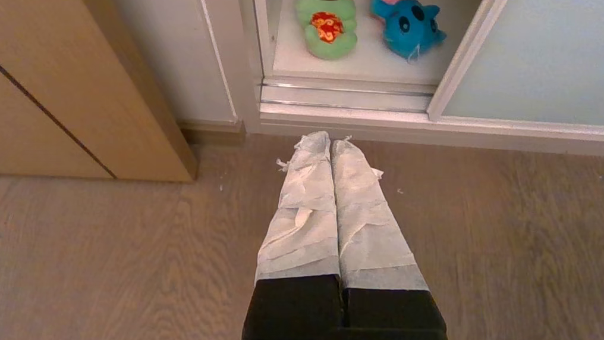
<question>How far are pixel (362, 6) and pixel (471, 150) from each other?
[A] 0.394m
[B] 0.646m
[C] 0.240m
[D] 0.146m</question>
<answer>[A] 0.394m</answer>
<question>From the camera, how far is pixel (393, 183)?
[A] 0.769m
[B] 1.712m
[C] 0.515m
[D] 1.147m</question>
<answer>[A] 0.769m</answer>
<question>Tell me the distance from the camera to pixel (503, 38).
[A] 0.555m
[B] 1.064m</question>
<answer>[A] 0.555m</answer>
<question>distance camera pixel (471, 150)
[A] 0.422m
[B] 0.804m</question>
<answer>[B] 0.804m</answer>
<question>does pixel (194, 242) sit closer to the lens than pixel (362, 6) does
[A] No
[B] Yes</question>
<answer>[B] Yes</answer>
<question>Distance of pixel (515, 280) from the lens?
[A] 0.354m
[B] 0.696m</question>
<answer>[B] 0.696m</answer>
<question>From where this photo was taken, how far away is pixel (330, 55)?
[A] 0.779m
[B] 0.405m
[C] 2.878m
[D] 1.497m</question>
<answer>[A] 0.779m</answer>
